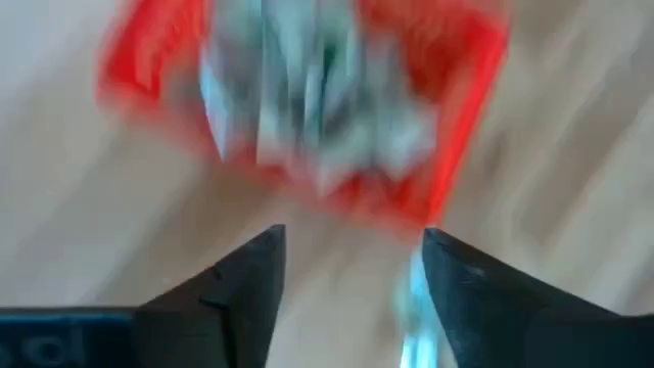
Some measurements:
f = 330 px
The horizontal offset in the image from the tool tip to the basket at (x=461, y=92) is 6 cm to the right.
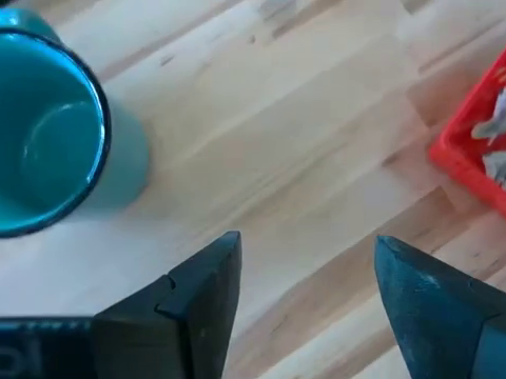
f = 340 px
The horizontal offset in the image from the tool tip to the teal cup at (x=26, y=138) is 20 cm to the left.
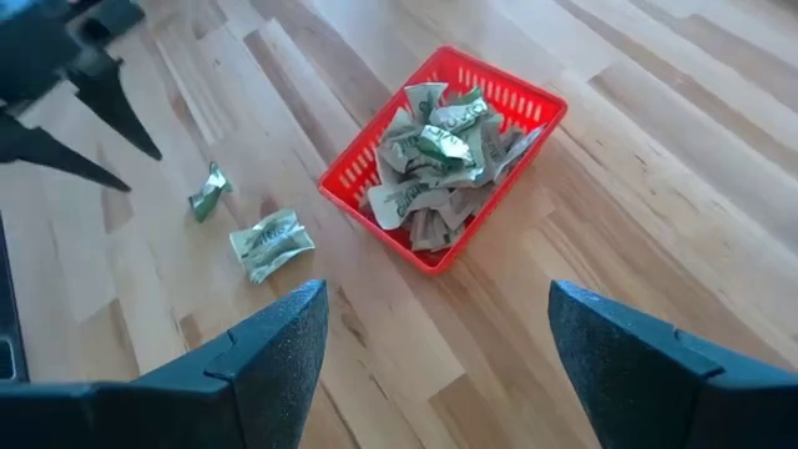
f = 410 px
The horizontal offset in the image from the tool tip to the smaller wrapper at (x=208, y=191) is 19 cm to the left.
